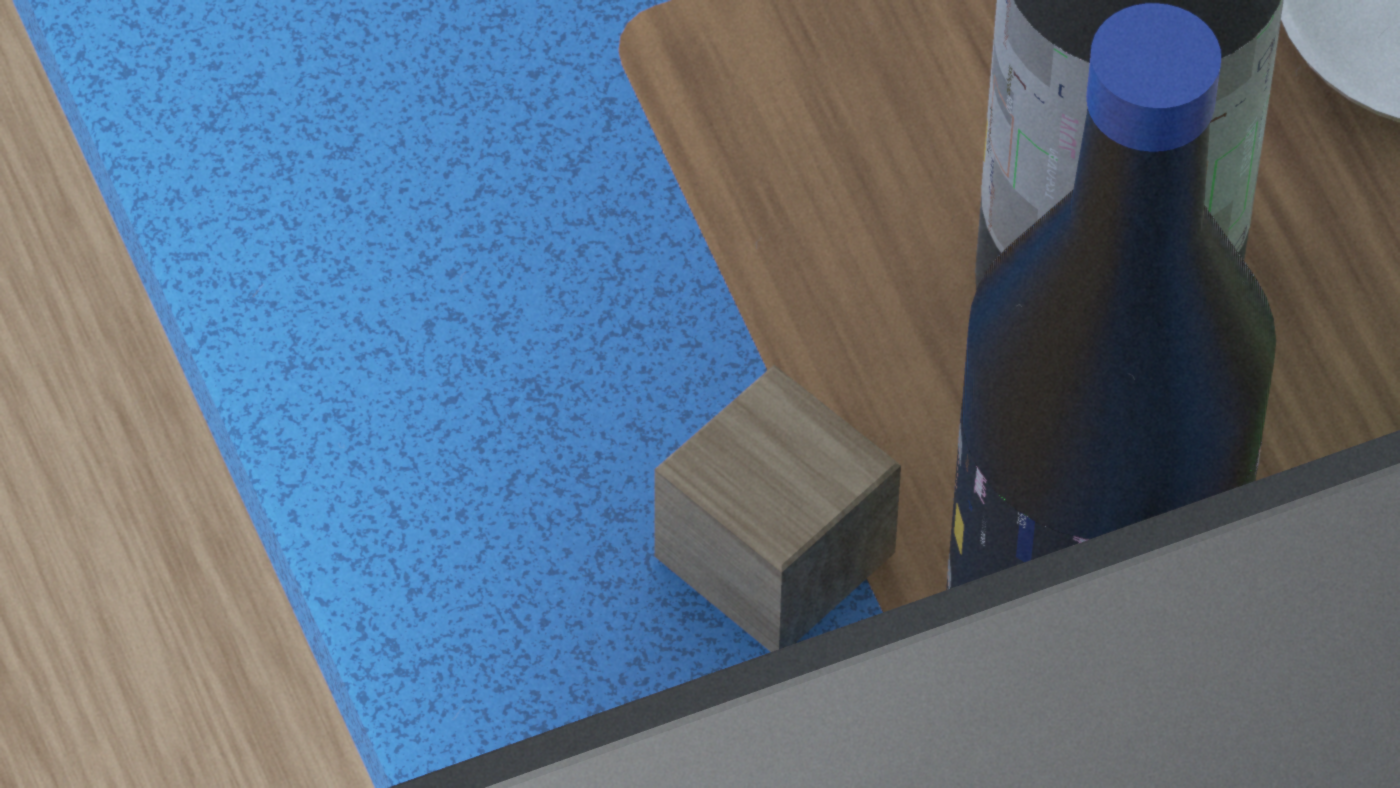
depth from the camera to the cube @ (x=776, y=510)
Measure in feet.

5.2

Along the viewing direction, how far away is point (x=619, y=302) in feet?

5.5

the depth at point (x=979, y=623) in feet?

3.4

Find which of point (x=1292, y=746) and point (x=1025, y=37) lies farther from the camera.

point (x=1025, y=37)

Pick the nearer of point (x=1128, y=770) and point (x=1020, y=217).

point (x=1128, y=770)

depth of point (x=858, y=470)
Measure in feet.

5.2

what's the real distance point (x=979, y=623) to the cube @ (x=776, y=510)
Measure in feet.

1.8

